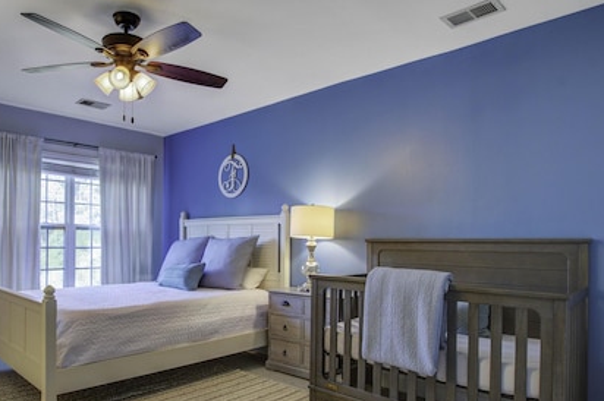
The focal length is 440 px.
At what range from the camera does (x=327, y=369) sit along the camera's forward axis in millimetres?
2804

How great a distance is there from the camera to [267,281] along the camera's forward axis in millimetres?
4121

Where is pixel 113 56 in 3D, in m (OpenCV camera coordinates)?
(-1.07, -0.81, 2.42)

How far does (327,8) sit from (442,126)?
1227 mm

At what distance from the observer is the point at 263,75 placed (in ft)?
11.8

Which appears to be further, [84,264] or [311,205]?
[84,264]

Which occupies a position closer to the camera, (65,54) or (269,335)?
(65,54)

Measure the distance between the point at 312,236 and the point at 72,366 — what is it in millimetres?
1996

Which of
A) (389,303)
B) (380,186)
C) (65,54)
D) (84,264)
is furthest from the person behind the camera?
(84,264)

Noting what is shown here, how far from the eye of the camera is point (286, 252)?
13.3 ft

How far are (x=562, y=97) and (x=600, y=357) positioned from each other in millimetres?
1511

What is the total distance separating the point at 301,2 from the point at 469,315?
1.89m

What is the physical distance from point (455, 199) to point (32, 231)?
12.5 feet

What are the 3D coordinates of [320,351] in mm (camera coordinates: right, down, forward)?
(109, 991, 2823)

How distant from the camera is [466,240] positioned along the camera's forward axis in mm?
3038

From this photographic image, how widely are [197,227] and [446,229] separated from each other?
274cm

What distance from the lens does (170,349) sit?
2.91 m

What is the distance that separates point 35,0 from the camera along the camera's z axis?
232 cm

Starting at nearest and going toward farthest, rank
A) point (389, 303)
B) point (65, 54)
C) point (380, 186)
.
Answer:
1. point (389, 303)
2. point (65, 54)
3. point (380, 186)

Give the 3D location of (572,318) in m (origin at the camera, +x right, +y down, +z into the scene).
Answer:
(1.26, 0.57, 2.25)

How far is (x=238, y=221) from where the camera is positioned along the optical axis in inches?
175

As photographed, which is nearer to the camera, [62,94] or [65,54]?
[65,54]

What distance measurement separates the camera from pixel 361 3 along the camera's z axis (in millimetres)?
2617
